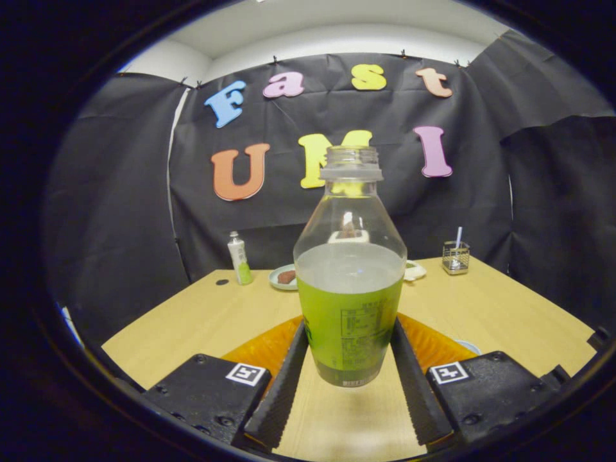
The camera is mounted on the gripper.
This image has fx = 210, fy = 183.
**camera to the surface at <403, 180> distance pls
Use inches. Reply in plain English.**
The distance from the camera to the surface at <403, 180> is 30.7 inches.

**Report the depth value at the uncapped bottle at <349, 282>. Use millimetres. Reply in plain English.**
From the lens, the uncapped bottle at <349, 282> is about 91 millimetres away.

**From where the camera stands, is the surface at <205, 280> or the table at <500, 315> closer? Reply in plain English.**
Between the surface at <205, 280> and the table at <500, 315>, the one that comes first in depth is the table at <500, 315>.

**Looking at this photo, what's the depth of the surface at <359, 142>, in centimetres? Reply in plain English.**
Looking through the camera, the surface at <359, 142> is about 79.9 centimetres away.

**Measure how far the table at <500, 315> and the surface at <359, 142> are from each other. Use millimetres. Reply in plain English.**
The distance separating the table at <500, 315> and the surface at <359, 142> is roughly 870 millimetres.

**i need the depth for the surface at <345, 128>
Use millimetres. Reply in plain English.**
Seen from the camera, the surface at <345, 128> lies at a depth of 798 millimetres.

